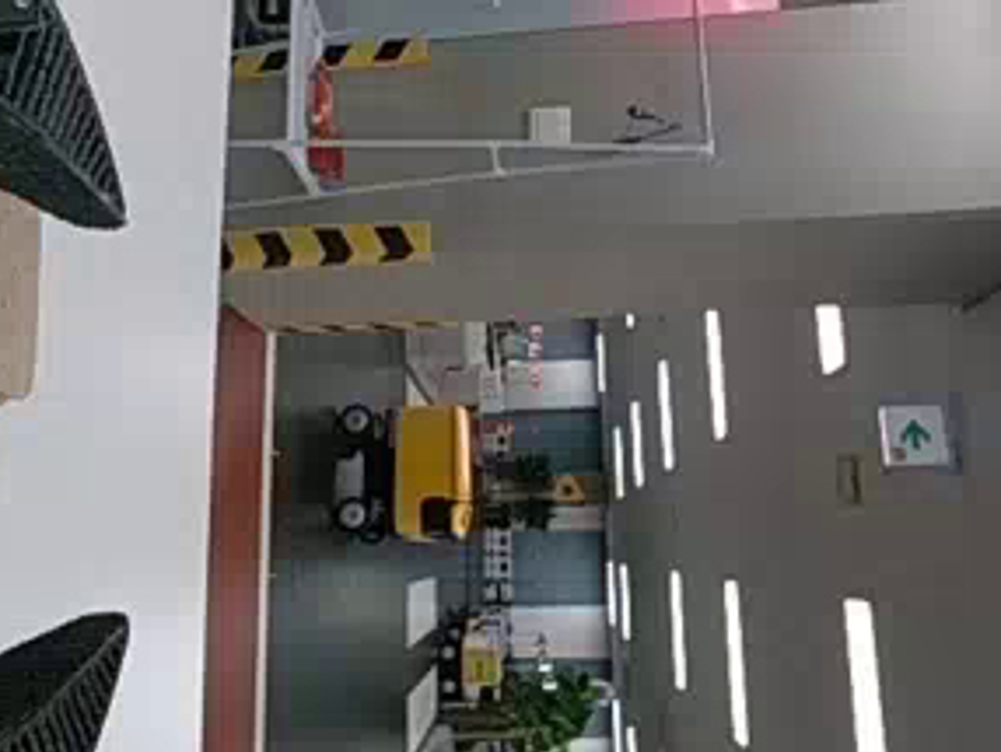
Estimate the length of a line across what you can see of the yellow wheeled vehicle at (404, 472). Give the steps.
True span ≈ 69.8 cm
Edges: (404, 410), (404, 536)
Span in pixels = 536 − 410 = 126 px
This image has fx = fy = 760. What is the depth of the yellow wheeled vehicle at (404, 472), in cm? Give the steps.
Distance from the camera = focal length × true span ÷ span in pixels = 760 × 69.8 ÷ 126 = 421.0 cm
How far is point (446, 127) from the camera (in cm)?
233.9
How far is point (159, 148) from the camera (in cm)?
55.6
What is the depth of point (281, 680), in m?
3.214
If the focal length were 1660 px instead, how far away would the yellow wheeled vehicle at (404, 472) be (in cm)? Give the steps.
Distance from the camera = focal length × true span ÷ span in pixels = 1660 × 69.8 ÷ 126 = 919.6 cm
